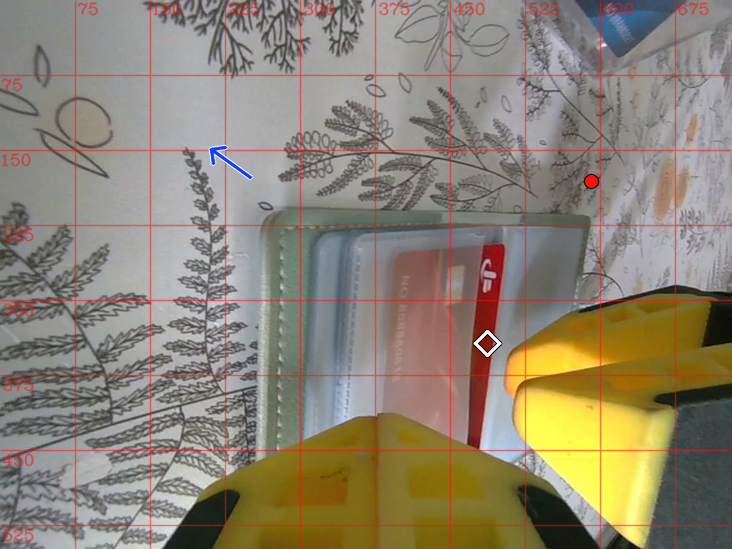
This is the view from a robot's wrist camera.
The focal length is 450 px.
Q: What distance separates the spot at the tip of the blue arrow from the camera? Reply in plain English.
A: Looks like 8.1 cm.
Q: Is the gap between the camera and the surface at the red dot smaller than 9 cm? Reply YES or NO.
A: NO
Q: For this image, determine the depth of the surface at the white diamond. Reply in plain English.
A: Close to 14.5 cm.
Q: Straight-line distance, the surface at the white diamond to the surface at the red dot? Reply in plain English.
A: 10.5 cm or so.
